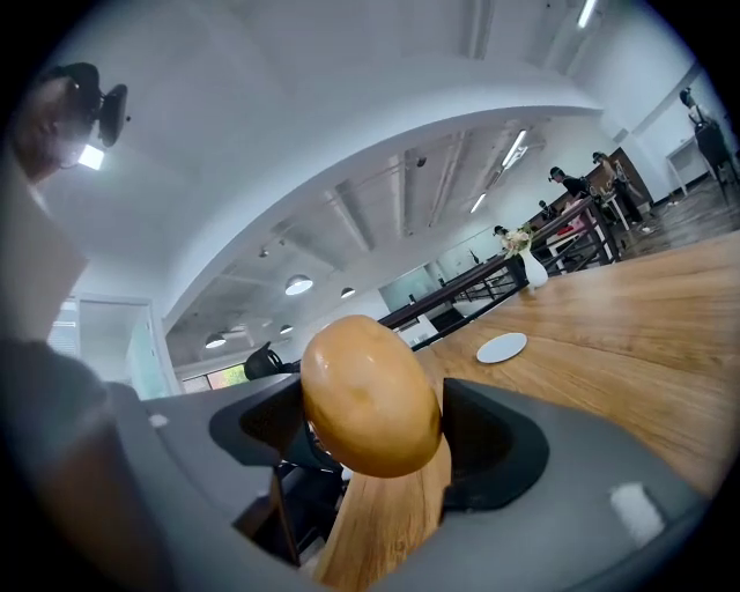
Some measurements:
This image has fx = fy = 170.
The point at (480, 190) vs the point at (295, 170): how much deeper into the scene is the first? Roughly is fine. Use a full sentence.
The point at (480, 190) is more remote from the camera than the point at (295, 170) by 3.4 m.
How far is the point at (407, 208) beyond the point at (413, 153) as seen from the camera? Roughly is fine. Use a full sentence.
Measured from the camera, the point at (407, 208) sits behind the point at (413, 153) by 2.0 m.
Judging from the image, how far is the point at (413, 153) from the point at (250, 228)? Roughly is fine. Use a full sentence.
The distance separating the point at (413, 153) and the point at (250, 228) is roughly 3.3 m.
